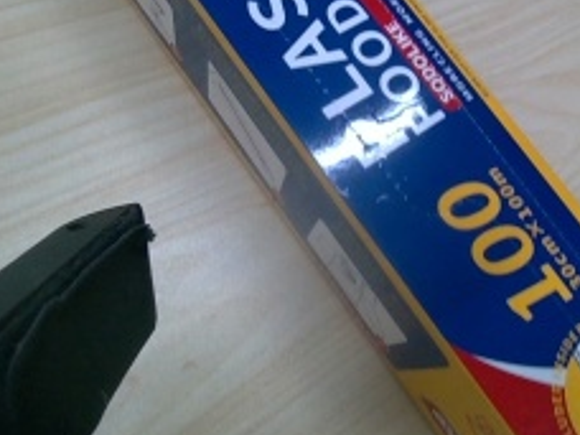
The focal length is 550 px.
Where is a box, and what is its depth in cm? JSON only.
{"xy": [415, 174], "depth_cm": 12.7}
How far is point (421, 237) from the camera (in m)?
0.123
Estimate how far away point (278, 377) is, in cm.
15.4
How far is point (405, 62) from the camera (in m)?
0.136
